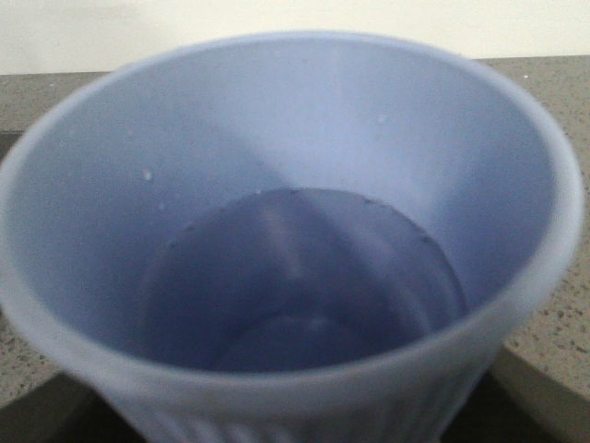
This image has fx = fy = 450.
Question: For this image, determine the depth of point [501, 295]. Use cm. Just the number.
Answer: 5.5

Question: Nearer to camera: point [71, 388], or point [141, 225]?
Answer: point [71, 388]

Question: Is it point [393, 49] or point [268, 21] that's farther from the camera?
Answer: point [268, 21]

